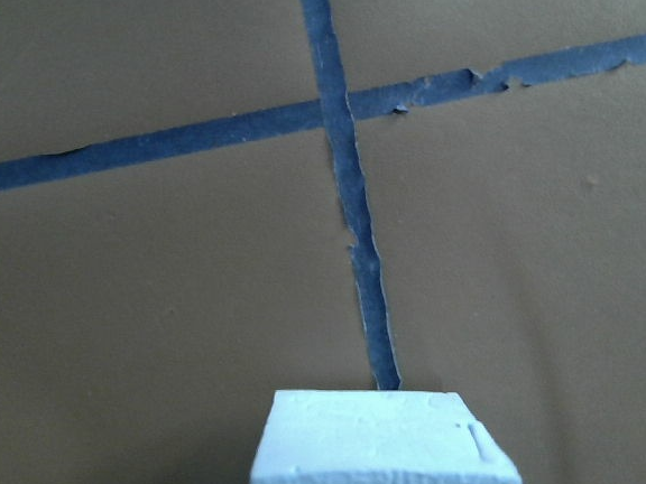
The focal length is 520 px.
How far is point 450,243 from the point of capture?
177mm

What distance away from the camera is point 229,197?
180 mm

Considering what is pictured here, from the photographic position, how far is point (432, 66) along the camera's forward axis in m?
0.18

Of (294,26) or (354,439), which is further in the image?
(294,26)

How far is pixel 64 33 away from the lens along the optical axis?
181 mm

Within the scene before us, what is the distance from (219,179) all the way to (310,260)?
42mm

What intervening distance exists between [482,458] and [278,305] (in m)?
0.09

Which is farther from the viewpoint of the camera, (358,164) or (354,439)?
(358,164)

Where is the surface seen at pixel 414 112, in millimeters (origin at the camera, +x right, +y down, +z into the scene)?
(31, -44, 177)

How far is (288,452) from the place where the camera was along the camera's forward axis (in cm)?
12.3

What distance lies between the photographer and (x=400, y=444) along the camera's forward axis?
4.96 inches

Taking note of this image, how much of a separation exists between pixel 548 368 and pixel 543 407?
14mm

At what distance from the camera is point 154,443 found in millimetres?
183

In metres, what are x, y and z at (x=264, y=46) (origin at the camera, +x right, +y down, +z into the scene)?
(-0.020, -0.068, 0.179)

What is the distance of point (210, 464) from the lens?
0.18 meters

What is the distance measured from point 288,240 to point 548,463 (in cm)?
11.8

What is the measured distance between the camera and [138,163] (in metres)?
0.18

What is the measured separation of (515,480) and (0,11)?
0.22 metres

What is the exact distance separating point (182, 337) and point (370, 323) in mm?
66

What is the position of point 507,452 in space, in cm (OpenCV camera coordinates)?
(6.3, 7.2, 17.8)

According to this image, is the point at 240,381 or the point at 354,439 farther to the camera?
the point at 240,381
